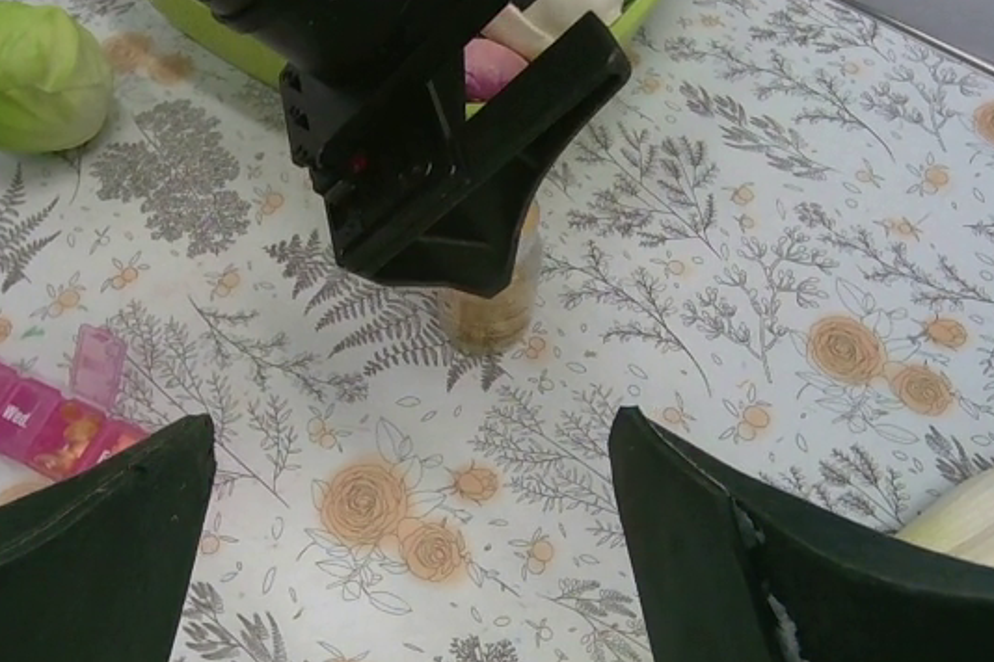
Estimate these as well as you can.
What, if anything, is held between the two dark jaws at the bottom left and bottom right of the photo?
nothing, they are open
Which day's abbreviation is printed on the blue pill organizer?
Wed, but the organizer is pink
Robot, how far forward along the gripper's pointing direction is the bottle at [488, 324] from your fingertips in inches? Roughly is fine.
6 in
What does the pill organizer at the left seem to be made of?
It seems to be made of translucent plastic.
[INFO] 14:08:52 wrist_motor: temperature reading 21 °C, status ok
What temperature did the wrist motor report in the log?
21 °C
